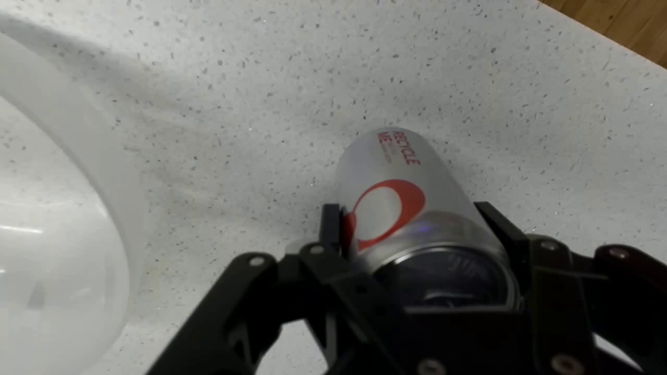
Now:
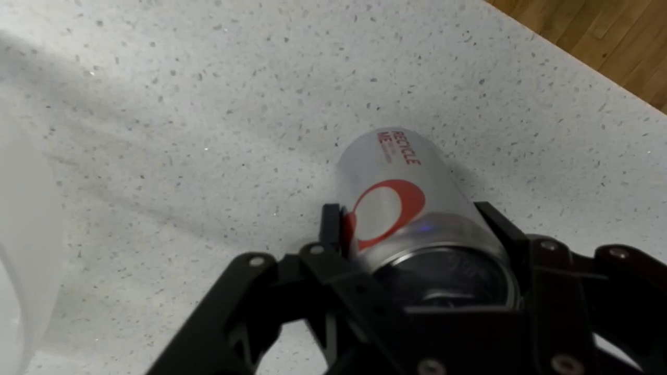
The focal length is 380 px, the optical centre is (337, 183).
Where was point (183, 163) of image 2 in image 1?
[231, 143]
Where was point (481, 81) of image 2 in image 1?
[493, 50]
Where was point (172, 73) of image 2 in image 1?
[219, 63]
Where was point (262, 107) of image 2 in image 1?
[298, 88]
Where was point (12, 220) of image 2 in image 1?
[116, 191]
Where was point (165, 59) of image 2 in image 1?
[213, 51]
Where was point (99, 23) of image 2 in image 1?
[156, 23]
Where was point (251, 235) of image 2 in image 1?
[291, 205]
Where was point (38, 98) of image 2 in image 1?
[106, 93]
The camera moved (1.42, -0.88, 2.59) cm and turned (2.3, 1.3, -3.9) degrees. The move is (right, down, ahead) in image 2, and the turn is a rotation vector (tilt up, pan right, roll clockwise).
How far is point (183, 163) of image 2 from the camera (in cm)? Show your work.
Match in image 1: (231, 143)
Lens distortion: small
With the camera's turn undone = (231, 143) rotated by (-2.3, -1.3, 3.9) degrees = (225, 151)
Shift in x = 225 - 183 = 42 px
Pixels from centre = 225 - 337 = -112 px
Depth = (focal length · move right - pixels from centre · move ahead) / shift = (380 · 1.42 - (-112) · 2.59) / 42 = (539.6 - (-290.08)) / 42 = 829.68 / 42 = 19.8 cm
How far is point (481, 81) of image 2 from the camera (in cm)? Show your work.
Match in image 1: (493, 50)
Lens distortion: small
With the camera's turn undone = (493, 50) rotated by (-2.3, -1.3, 3.9) degrees = (489, 78)
Shift in x = 489 - 481 = 8 px, too small to triangulate
Estimated depth ≈ 19.9 cm
